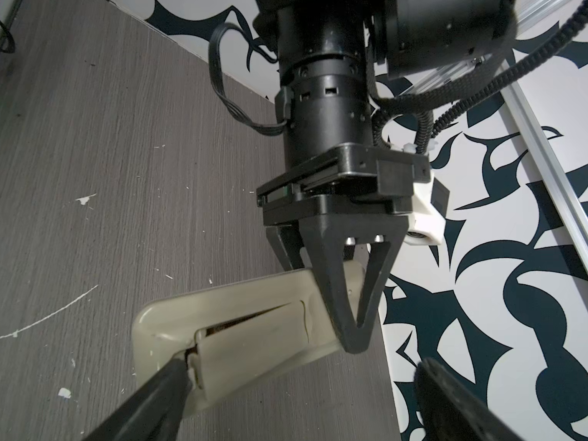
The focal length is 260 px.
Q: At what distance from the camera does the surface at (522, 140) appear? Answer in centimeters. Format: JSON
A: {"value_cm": 52.1}
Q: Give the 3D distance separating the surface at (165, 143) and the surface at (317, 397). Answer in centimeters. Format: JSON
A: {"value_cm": 47.0}
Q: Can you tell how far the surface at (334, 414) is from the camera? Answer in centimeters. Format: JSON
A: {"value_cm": 45.5}
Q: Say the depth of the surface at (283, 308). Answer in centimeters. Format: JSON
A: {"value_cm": 13.4}
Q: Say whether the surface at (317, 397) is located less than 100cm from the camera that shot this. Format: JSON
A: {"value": true}
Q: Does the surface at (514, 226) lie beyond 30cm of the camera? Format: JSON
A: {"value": true}
